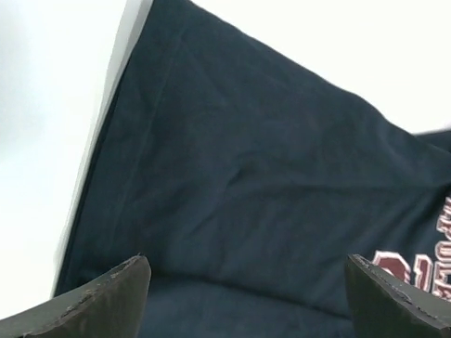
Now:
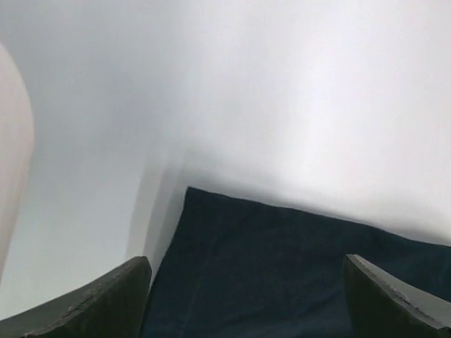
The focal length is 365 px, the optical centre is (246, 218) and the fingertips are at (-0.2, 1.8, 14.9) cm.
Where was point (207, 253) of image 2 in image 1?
[170, 59]
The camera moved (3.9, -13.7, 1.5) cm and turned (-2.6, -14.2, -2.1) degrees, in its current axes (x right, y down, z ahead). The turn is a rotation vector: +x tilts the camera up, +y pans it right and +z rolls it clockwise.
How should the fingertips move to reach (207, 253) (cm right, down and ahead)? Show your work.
In image 1: (170, 59)
Lens distortion: small
Corrected for the turn = (170, 59) rotated by (2.6, 14.2, 2.1) degrees = (267, 41)
Disparity in y = 41 - 253 = -212 px
Pixels from centre = 41 - 218 = -177 px
Depth = (focal length * move down - pixels from centre * move ahead) / disparity = (365 * (-13.7) - (-177) * 1.5) / (-212) = (-5000.5 - (-265.5)) / (-212) = -4735 / (-212) = 22.3 cm
Right of the camera = (x - centre x) * depth / focal length = (207 - 246) * 22.3 / 365 = -2.4 cm
Down from the camera = (y - centre y) * depth / focal length = (253 - 218) * 22.3 / 365 = 2.1 cm
From the fingertips = (right, down, depth) - fingertips = (-2.4, 2.1, 22.3) - (-0.2, 1.8, 14.9) = (-2.2, 0.3, 7.4) cm
Between the fingers? no
